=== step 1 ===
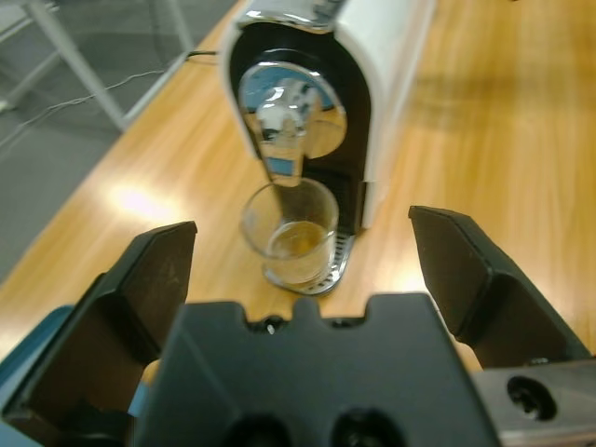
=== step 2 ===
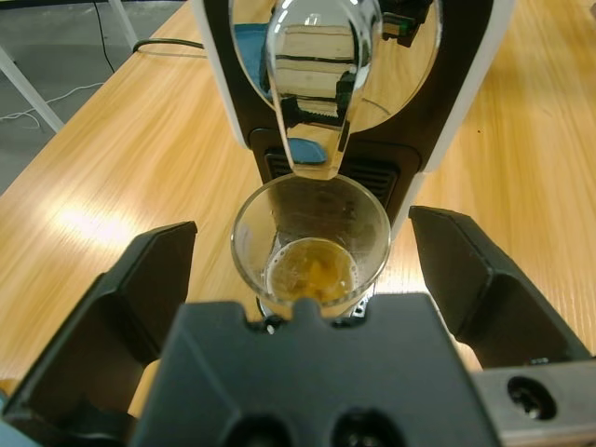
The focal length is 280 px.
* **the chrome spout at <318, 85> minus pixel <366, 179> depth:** -65 millimeters.
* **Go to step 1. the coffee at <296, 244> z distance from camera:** 281 millimeters.
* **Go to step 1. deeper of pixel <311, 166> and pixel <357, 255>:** Pixel <357, 255>.
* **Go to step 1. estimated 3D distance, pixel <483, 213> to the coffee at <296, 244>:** 207 millimeters.
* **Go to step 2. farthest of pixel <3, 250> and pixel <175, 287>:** Pixel <3, 250>.
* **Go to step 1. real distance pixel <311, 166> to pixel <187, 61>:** 465 millimeters.
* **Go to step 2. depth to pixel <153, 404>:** 42 millimeters.
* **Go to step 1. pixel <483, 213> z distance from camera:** 301 millimeters.
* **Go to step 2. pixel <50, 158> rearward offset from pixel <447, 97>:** 219 millimeters.
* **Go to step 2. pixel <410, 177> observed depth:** 137 millimeters.
